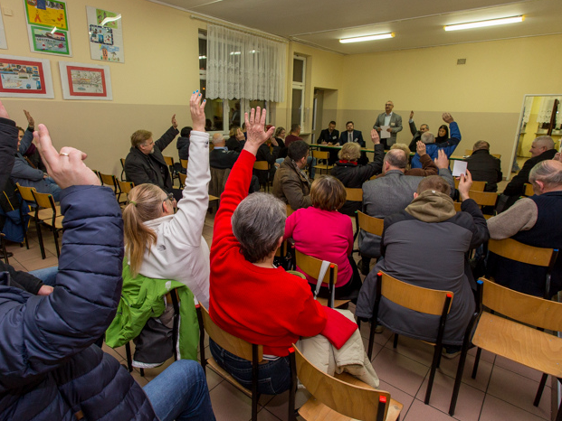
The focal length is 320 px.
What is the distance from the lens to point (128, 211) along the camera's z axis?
1.52 meters

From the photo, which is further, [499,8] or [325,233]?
[499,8]

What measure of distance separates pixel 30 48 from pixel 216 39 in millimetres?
3288

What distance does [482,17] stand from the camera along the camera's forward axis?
19.7 ft

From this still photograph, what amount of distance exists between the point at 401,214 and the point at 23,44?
5120 mm

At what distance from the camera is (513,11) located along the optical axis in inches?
223

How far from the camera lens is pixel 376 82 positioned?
9629 millimetres

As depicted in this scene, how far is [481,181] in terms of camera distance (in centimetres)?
436

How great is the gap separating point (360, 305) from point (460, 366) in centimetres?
58

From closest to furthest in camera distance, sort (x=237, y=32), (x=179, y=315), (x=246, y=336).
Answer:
(x=246, y=336), (x=179, y=315), (x=237, y=32)

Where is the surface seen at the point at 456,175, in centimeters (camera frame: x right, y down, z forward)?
(237, -47, 444)

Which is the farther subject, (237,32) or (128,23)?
(237,32)

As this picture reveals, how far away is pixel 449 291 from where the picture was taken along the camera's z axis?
177 centimetres

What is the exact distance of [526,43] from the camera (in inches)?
292

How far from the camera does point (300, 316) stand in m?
1.22

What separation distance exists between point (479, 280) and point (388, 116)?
719cm

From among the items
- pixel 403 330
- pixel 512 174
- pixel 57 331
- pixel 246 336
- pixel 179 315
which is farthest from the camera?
pixel 512 174

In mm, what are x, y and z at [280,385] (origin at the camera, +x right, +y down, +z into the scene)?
(-7, 781, 1453)

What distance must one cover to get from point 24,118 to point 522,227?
5730 mm

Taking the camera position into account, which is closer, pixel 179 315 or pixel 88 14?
pixel 179 315

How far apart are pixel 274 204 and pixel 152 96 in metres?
5.33

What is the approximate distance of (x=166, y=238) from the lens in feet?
5.04

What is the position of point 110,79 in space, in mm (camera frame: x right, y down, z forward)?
(-2742, -2104, 5085)
